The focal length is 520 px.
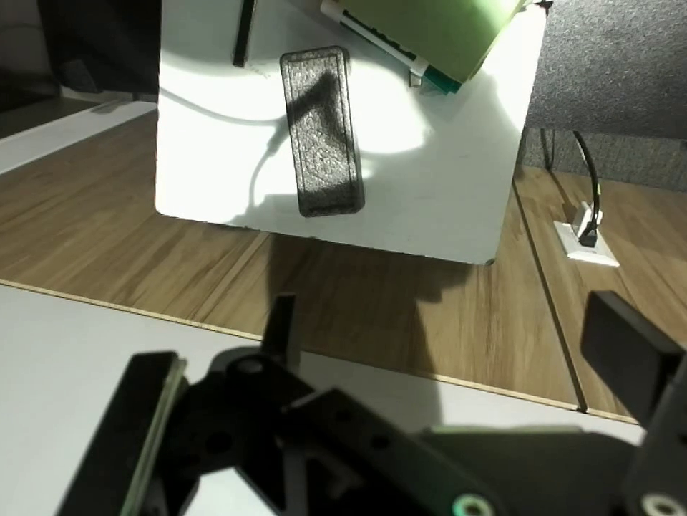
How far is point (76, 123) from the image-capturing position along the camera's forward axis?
4.247ft

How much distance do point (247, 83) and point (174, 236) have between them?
1.349 ft

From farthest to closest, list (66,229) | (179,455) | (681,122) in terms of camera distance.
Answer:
(66,229) > (681,122) > (179,455)

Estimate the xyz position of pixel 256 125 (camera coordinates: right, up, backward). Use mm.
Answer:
(-73, 112, -444)

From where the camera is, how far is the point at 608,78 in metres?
0.40

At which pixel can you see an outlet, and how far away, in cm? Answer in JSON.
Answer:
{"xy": [597, 255], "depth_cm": 86.8}

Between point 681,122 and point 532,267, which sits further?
point 532,267

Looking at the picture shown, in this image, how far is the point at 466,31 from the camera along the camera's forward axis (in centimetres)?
35.9

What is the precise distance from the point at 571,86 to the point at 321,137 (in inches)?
7.83

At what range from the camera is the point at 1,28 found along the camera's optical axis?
142.2 cm

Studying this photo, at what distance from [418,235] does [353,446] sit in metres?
0.36

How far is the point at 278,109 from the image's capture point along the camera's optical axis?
0.44 metres

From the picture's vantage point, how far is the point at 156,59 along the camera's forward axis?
47.9cm

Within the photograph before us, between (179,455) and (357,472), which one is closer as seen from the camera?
(357,472)

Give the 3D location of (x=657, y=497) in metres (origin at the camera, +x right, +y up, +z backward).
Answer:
(0.042, -0.032, -0.070)

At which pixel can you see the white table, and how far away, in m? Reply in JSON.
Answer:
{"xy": [436, 208], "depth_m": 0.429}

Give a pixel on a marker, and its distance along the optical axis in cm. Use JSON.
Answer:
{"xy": [379, 39], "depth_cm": 38.4}

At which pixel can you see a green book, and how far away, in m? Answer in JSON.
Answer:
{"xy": [436, 29], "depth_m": 0.362}

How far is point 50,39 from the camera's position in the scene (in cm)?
50.2

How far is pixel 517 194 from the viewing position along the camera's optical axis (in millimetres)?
1110

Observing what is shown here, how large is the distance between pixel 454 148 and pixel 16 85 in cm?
154.8
